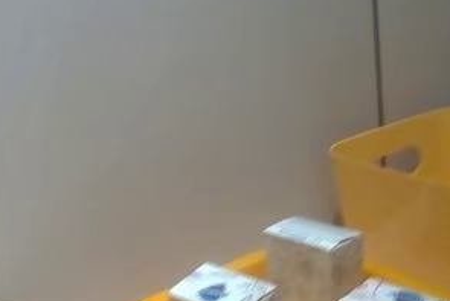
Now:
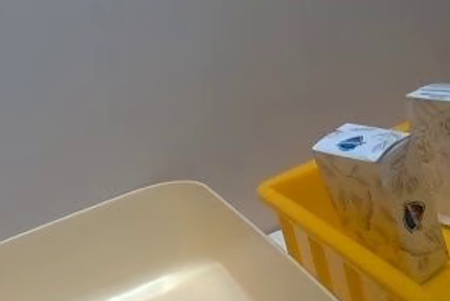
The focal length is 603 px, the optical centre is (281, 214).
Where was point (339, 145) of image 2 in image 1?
[200, 294]
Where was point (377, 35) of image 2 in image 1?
[231, 156]
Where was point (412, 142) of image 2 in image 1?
[277, 295]
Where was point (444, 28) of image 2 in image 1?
[294, 151]
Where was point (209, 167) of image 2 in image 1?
[44, 291]
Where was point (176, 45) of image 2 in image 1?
[14, 159]
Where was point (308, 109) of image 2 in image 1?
[158, 228]
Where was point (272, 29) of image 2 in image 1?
[124, 147]
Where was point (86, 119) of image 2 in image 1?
out of view
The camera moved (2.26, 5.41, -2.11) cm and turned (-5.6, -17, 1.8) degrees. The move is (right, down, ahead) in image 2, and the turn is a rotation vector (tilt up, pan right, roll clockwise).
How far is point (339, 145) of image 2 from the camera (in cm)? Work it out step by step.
In image 1: (200, 294)
Lens distortion: small
Without the rotation = (200, 294) rotated by (5.6, 17, -1.8) degrees = (382, 234)
Disparity in y = 234 - 145 = 89 px
Pixels from centre = 234 - 214 = 20 px
Depth = (focal length * move down - pixels from centre * move ahead) / disparity = (603 * 5.41 - 20 * (-2.11)) / 89 = (3262.23 - (-42.2)) / 89 = 3304.43 / 89 = 37.1 cm
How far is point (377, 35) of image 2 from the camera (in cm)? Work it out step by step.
In image 1: (231, 156)
Lens distortion: small
Without the rotation = (231, 156) rotated by (5.6, 17, -1.8) degrees = (410, 92)
Disparity in y = 92 - 35 = 57 px
Pixels from centre = 92 - 214 = -122 px
Depth = (focal length * move down - pixels from centre * move ahead) / disparity = (603 * 5.41 - (-122) * (-2.11)) / 57 = (3262.23 - 257.42) / 57 = 3004.81 / 57 = 52.7 cm
